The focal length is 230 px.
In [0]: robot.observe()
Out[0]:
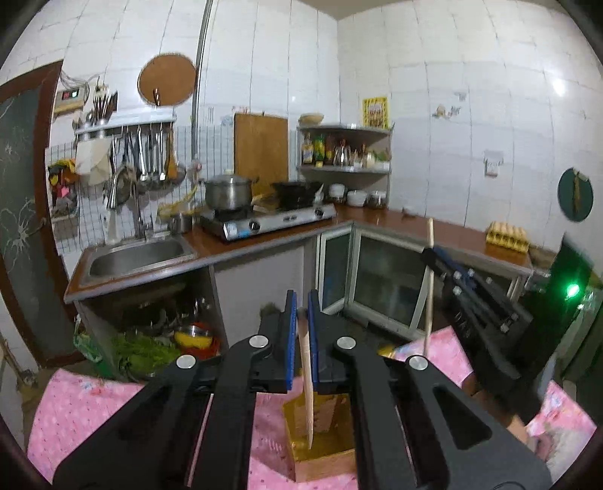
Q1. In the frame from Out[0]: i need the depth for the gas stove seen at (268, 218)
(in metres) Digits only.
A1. 1.073

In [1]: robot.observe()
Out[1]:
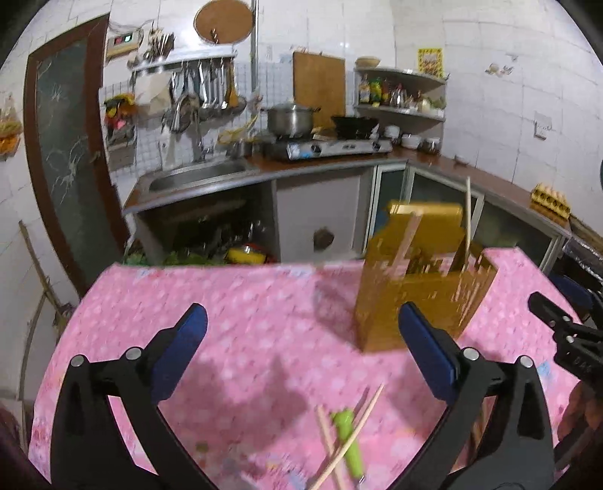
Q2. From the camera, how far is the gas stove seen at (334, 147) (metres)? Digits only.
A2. 1.074

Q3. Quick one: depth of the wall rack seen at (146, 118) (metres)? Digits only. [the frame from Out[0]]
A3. 0.881

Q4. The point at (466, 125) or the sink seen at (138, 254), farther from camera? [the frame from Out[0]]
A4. point at (466, 125)

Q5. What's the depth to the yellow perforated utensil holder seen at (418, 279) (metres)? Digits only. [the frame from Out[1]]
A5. 0.190

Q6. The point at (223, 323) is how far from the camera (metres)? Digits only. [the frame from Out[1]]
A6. 0.296

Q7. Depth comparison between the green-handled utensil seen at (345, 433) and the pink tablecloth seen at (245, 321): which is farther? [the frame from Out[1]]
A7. pink tablecloth

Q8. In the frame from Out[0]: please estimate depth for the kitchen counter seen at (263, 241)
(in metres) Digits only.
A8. 1.013

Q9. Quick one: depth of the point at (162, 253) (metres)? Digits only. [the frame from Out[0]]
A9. 0.873

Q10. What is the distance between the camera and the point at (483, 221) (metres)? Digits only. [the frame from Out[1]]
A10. 0.968

